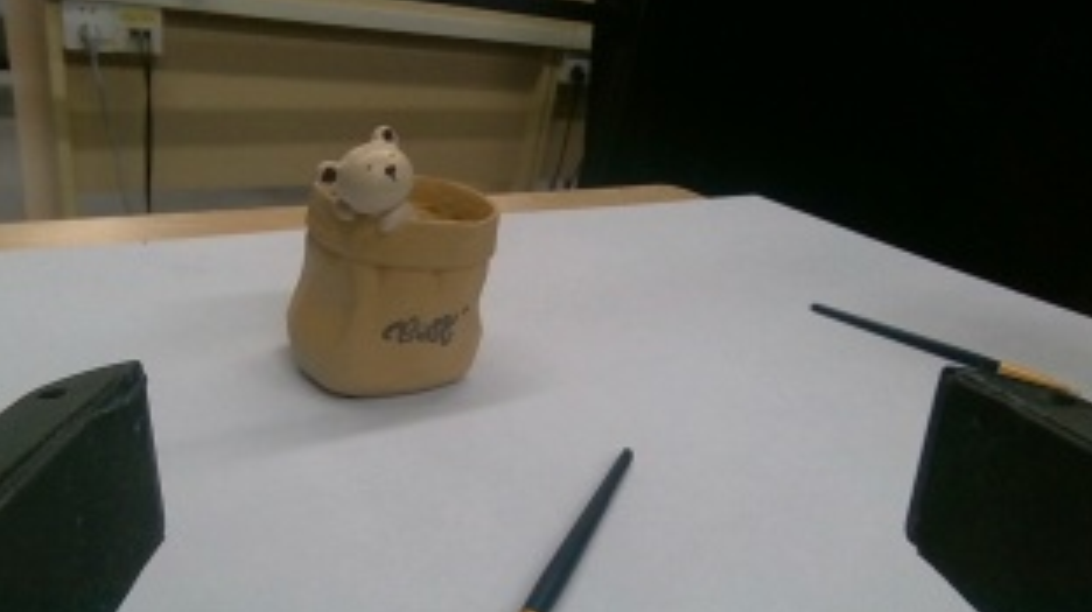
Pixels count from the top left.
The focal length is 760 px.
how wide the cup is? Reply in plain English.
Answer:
I'd put it at 2.9 inches.
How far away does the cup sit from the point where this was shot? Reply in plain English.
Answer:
The cup sits about 11.5 inches away.
